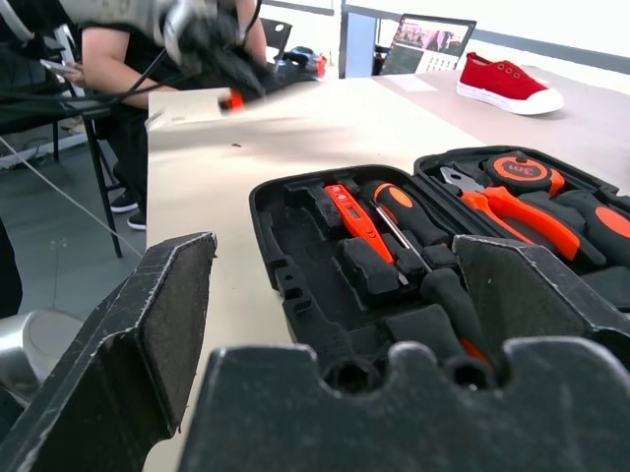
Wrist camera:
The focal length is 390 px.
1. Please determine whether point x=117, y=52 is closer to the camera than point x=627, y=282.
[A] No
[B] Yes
A
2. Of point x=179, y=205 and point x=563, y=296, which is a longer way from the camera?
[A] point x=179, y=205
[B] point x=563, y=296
A
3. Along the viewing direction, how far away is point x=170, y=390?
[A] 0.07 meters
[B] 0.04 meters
A
